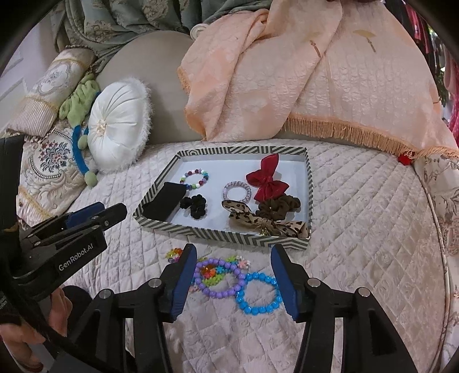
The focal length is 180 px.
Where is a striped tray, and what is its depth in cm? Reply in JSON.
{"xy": [218, 234], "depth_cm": 25.7}
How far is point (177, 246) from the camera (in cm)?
29.3
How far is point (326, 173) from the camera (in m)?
0.331
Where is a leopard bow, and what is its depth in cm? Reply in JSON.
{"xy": [258, 219], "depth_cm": 26.7}
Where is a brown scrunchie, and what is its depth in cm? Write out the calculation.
Position in the image: (278, 205)
Edge pixels: (257, 216), (300, 200)
Size in the image = √((300 - 257)² + (216 - 200)²) = 46 px
Physical size ≈ 7.5 cm
Distance = focal length × physical size / size in the image = 180 × 7.5 / 46 = 29.3 cm
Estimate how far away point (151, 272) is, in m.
0.263
